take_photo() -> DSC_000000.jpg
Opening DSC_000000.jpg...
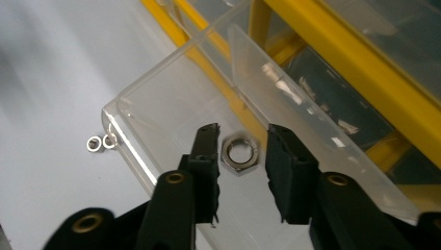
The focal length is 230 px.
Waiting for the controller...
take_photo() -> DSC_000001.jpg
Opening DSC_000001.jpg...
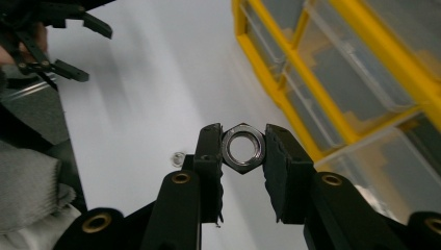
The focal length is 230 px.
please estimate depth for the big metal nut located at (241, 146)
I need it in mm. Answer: 344 mm.
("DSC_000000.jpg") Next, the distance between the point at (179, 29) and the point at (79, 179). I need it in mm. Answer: 240 mm.
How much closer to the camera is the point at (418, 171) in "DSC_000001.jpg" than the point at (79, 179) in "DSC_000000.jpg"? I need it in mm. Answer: 153 mm.
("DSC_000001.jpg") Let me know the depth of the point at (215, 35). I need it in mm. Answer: 423 mm.
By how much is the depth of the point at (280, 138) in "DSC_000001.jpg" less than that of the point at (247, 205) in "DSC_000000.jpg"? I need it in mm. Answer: 180 mm.
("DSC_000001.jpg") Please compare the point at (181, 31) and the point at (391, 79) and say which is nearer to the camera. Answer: The point at (391, 79).
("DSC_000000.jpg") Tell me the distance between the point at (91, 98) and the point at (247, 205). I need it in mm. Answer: 263 mm.
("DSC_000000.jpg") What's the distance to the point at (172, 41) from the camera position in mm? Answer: 335 mm.
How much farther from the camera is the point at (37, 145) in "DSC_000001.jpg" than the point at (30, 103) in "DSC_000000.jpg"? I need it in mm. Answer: 210 mm.
